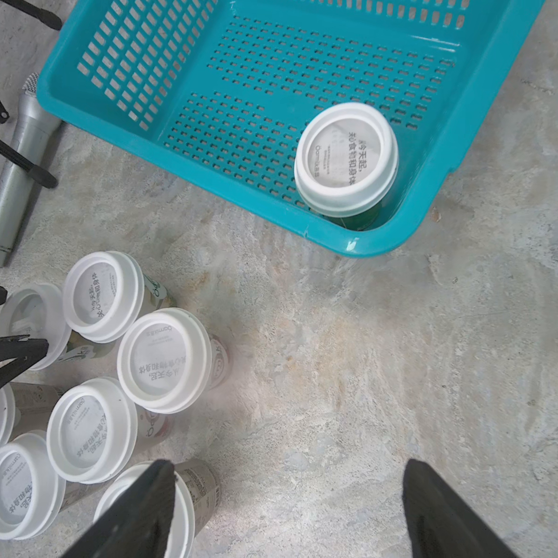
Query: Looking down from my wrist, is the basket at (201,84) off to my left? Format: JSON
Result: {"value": true}
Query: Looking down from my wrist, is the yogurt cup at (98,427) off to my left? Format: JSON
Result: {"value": true}
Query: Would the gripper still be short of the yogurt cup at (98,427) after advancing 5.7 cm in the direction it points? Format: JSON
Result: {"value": true}
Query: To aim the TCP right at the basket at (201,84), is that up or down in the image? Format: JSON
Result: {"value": "up"}
